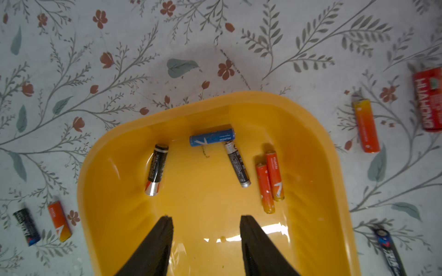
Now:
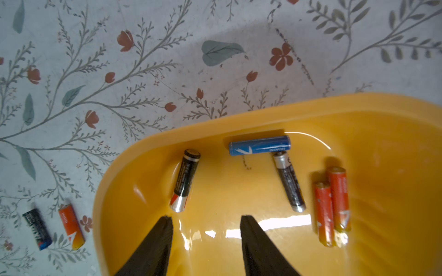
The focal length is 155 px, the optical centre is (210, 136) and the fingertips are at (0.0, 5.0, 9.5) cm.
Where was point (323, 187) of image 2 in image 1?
[261, 166]
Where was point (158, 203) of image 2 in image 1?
[135, 189]
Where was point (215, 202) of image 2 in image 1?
[182, 186]
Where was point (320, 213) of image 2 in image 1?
[262, 187]
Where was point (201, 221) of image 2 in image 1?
[173, 203]
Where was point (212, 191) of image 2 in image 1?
[180, 177]
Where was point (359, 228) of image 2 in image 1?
[290, 196]
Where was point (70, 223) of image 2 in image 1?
[58, 217]
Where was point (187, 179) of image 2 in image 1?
[158, 167]
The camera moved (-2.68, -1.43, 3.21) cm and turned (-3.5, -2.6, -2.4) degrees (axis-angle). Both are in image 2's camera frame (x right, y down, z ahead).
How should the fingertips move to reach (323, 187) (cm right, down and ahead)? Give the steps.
In image 1: (261, 166)
Lens distortion: small
With the camera's turn undone = (261, 166) rotated by (3.5, 2.6, 2.4) degrees = (267, 159)
Disparity in x = 267 - 323 = -56 px
Pixels from centre = 267 - 210 = 57 px
Depth = (focal length × move right - pixels from centre × move ahead) / disparity = (155 × (-2.68) - 57 × 3.21) / (-56) = (-415.4 - 182.97) / (-56) = -598.37 / (-56) = 10.7 cm
Right of the camera ≈ 7.8 cm
Down from the camera ≈ 3.3 cm
From the fingertips = (right, down, depth) - fingertips = (7.8, 3.3, 10.7) - (0.0, 5.0, 9.5) = (7.8, -1.7, 1.2) cm
Between the fingers? no
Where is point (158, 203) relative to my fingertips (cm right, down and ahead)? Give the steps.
In image 1: (135, 189)
Lens distortion: small
With the camera's turn undone = (135, 189) rotated by (3.5, 2.6, 2.4) degrees = (143, 175)
Disparity in y = 175 - 203 = -28 px
Pixels from centre = 175 - 136 = 39 px
Depth = (focal length × move down - pixels from centre × move ahead) / disparity = (155 × (-1.43) - 39 × 3.21) / (-28) = (-221.65 - 125.19) / (-28) = -346.84 / (-28) = 12.4 cm
Right of the camera ≈ -4.1 cm
Down from the camera ≈ 5.0 cm
From the fingertips = (right, down, depth) - fingertips = (-4.1, 5.0, 12.4) - (0.0, 5.0, 9.5) = (-4.1, 0.0, 2.9) cm
Between the fingers? no
